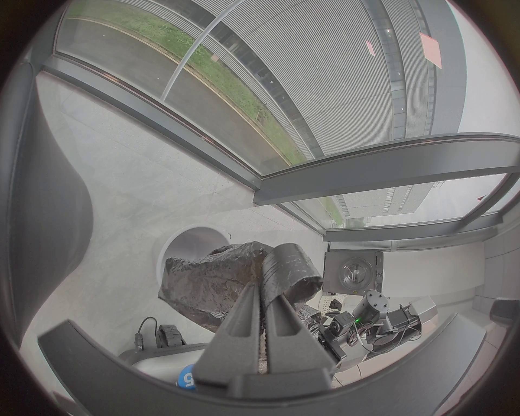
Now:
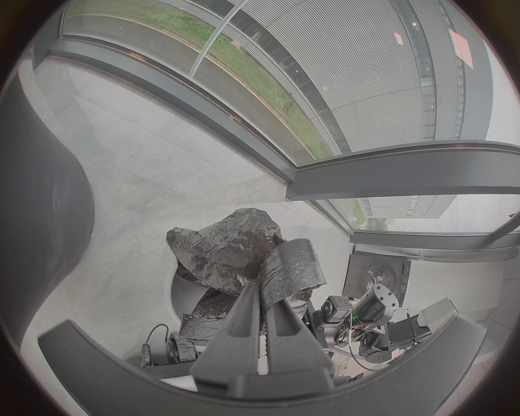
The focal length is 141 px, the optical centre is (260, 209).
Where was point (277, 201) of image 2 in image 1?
[246, 207]
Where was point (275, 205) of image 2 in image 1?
[245, 211]
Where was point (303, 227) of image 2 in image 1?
[272, 228]
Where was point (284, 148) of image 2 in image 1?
[249, 161]
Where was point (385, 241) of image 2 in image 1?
[356, 237]
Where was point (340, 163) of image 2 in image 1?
[297, 171]
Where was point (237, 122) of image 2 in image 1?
[208, 142]
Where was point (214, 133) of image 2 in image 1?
[189, 151]
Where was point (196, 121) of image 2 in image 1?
[174, 142]
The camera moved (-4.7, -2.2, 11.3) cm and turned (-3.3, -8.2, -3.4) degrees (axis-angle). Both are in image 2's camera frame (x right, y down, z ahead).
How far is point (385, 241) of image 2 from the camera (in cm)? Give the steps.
Match in image 1: (356, 237)
Lens distortion: too large to triangulate
Depth ≈ 133.5 cm
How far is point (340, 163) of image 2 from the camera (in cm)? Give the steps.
Match in image 1: (297, 171)
Lens distortion: too large to triangulate
Depth ≈ 54.5 cm
